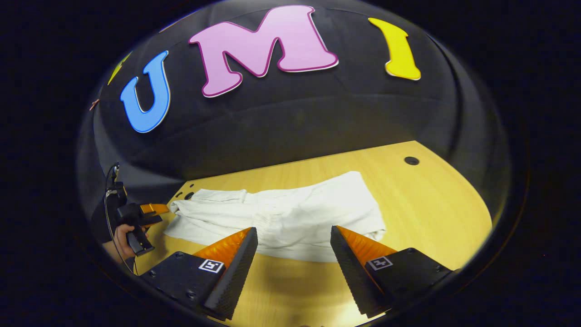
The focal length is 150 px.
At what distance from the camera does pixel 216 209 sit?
1.281 ft

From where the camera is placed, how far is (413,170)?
338mm

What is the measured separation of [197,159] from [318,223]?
535 mm

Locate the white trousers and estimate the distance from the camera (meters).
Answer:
(281, 218), 0.302 meters

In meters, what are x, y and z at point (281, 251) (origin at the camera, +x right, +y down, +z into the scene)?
(-0.021, 0.198, 0.253)

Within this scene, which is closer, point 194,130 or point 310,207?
point 310,207

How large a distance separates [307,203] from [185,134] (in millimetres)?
504

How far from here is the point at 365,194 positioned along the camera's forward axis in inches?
11.79

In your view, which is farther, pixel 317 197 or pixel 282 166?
pixel 282 166

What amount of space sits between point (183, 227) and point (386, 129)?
2.711 ft

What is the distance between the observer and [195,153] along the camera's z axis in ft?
1.62

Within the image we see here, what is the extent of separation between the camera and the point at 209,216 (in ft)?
1.21

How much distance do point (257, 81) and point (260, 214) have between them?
15.17 inches

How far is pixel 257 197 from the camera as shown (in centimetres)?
40.8

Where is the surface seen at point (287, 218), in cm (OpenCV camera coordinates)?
(-0.8, 12.6, 29.5)

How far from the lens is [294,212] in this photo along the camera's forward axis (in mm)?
306

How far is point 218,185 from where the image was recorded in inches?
20.77

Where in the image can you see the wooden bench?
(435, 200)

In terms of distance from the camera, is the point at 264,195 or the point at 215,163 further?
the point at 215,163
